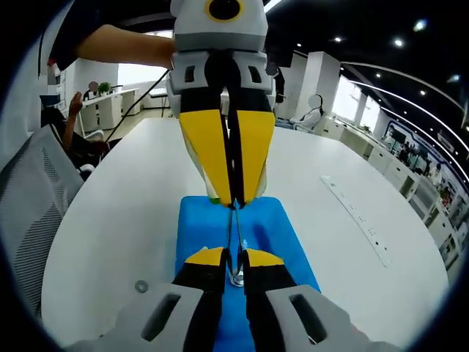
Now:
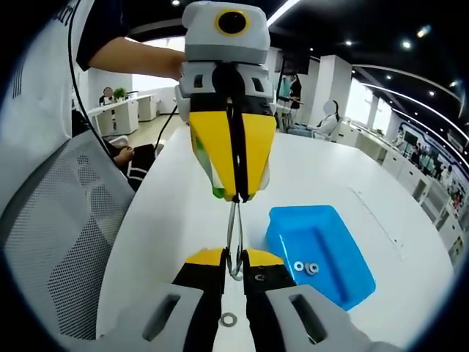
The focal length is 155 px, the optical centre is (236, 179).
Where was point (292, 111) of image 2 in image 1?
[276, 105]
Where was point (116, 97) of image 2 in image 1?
[101, 92]
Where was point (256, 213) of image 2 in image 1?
hidden
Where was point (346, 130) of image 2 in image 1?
[332, 125]
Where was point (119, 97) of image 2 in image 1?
[103, 92]
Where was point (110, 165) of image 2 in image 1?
[63, 155]
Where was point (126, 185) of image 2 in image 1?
[77, 174]
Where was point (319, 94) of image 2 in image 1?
[305, 90]
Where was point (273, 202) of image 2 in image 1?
hidden
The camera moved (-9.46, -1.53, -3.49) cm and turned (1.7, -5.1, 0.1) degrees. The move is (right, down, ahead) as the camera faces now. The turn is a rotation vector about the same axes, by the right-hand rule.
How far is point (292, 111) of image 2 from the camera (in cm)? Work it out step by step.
Same point in image 1: (276, 105)
Lens distortion: too large to triangulate
Estimated depth ~ 208.2 cm
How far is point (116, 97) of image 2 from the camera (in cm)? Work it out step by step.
Same point in image 1: (101, 92)
Lens distortion: too large to triangulate
Estimated depth ~ 222.4 cm
